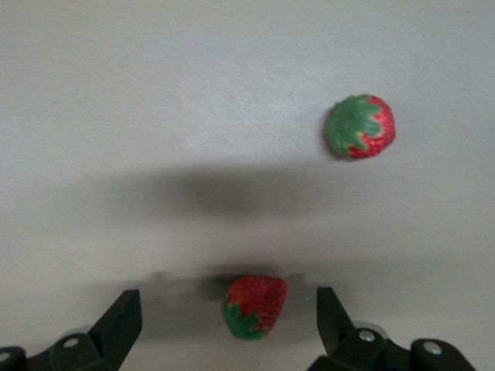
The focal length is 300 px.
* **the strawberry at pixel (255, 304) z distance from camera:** 6.0 inches.
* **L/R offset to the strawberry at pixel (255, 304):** Right 0.5 inches.
